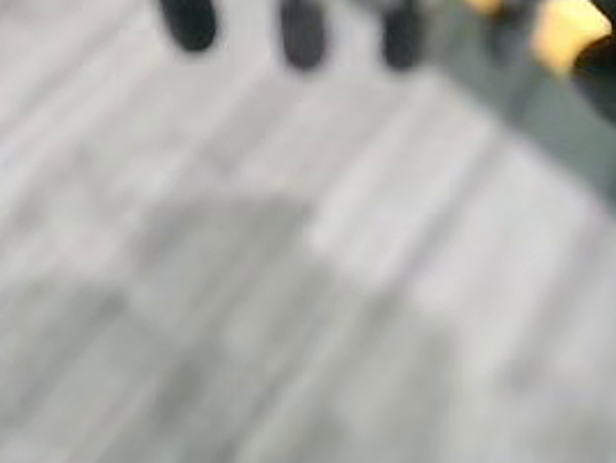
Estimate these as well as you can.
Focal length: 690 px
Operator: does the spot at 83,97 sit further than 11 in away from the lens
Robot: yes
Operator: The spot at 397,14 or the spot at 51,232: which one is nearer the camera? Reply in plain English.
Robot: Between the spot at 397,14 and the spot at 51,232, the one more in the foreground is the spot at 397,14.
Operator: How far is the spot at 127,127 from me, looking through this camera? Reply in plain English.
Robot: The photo places the spot at 127,127 at a depth of 20.6 in.
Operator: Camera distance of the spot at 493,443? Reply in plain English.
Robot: From the viewpoint of this photo, the spot at 493,443 is 20.9 in away.
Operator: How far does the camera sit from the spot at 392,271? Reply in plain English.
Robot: The spot at 392,271 lies at roughly 21.4 in from the camera.
